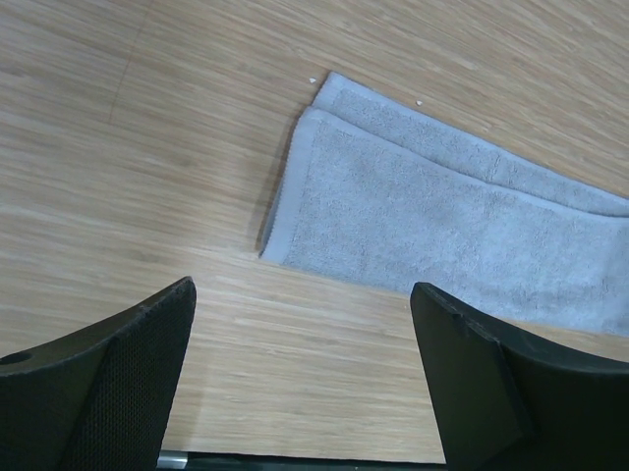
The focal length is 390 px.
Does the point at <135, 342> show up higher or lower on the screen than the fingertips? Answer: lower
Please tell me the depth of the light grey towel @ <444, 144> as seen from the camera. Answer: about 0.294 meters
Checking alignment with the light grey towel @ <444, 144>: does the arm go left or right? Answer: right
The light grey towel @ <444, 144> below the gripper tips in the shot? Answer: no
